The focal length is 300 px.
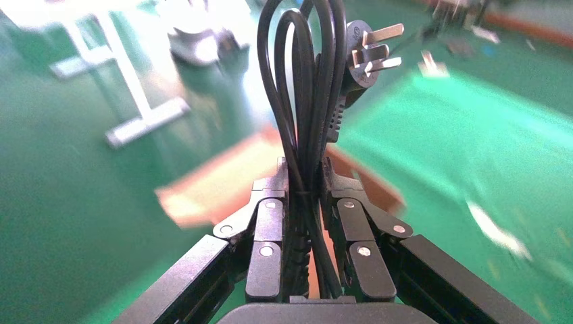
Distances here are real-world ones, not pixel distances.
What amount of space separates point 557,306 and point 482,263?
0.095 m

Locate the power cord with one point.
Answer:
(307, 100)

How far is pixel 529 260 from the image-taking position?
43.7cm

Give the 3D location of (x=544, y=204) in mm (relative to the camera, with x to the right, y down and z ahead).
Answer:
(437, 66, 493)

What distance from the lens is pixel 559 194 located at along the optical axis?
1.651 ft

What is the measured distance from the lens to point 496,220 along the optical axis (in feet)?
1.569

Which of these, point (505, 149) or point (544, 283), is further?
point (505, 149)

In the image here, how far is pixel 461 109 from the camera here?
0.649m

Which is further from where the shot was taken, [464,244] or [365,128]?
[365,128]

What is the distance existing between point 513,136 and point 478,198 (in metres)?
0.195

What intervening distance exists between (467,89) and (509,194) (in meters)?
0.296

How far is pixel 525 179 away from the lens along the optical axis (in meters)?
0.526

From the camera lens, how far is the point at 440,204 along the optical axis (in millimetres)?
500

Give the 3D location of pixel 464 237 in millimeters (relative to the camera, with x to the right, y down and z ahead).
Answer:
(281, 115, 462)

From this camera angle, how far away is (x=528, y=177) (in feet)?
1.733

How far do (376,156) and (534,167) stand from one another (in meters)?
0.291

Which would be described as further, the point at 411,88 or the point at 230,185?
the point at 411,88

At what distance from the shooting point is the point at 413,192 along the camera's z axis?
51.6 centimetres
